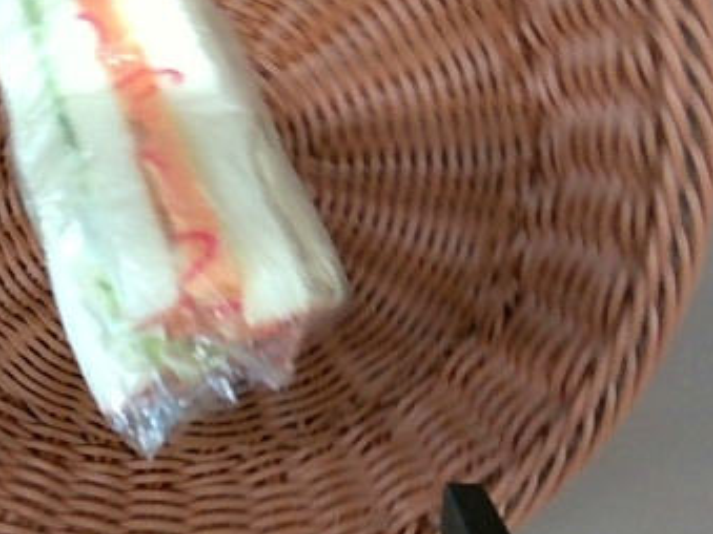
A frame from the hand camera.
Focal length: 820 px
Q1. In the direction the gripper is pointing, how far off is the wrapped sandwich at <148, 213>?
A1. For the fingertips to be even with the wrapped sandwich at <148, 213>, the arm must advance 3.1 cm.

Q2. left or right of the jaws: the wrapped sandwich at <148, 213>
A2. Relative to the gripper, the wrapped sandwich at <148, 213> is on the left.

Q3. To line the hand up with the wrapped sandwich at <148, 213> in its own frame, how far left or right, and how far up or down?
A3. In the tool frame, pointing the fingers straight at the wrapped sandwich at <148, 213> calls for a shift of 1.5 cm left and 5.3 cm up.

